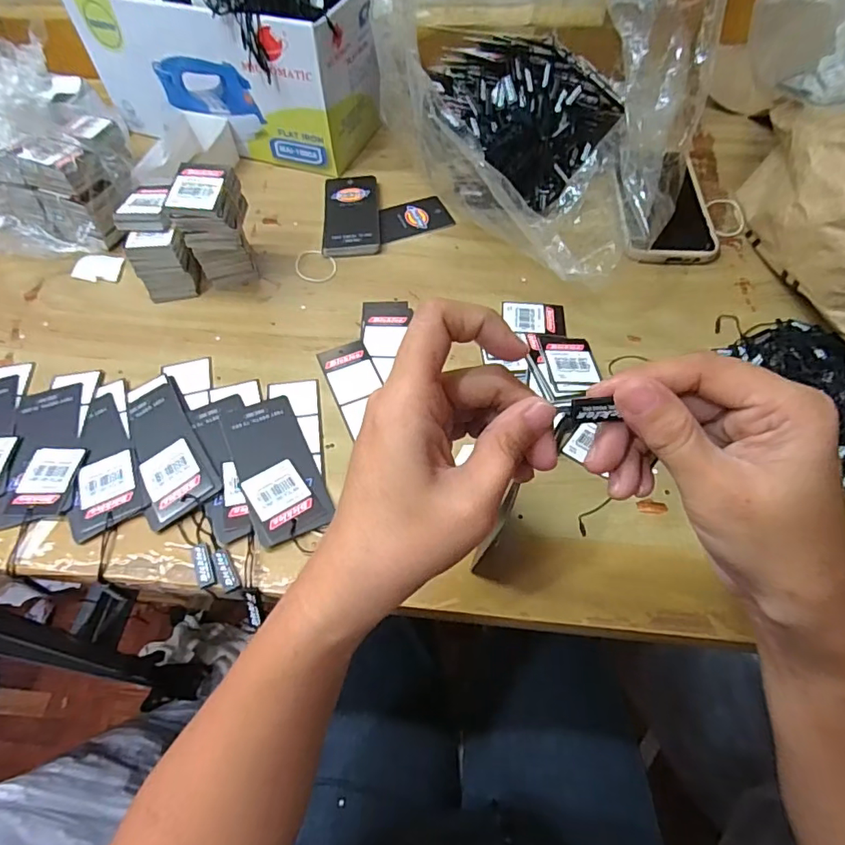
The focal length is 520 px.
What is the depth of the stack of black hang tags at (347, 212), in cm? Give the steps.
Edges: (350, 177), (350, 256)
Real size: about 7.5 cm
Size in the image = 256 - 177 = 79 px
Depth = focal length * real size / size in the image = 520 * 7.5 / 79 = 49.4 cm
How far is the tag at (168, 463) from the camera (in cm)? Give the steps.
Edges: (131, 394), (186, 516)
Real size: about 9.2 cm
Size in the image = sqrt((186 - 131)^2 + (516 - 394)^2) = 134 px
Depth = focal length * real size / size in the image = 520 * 9.2 / 134 = 35.7 cm
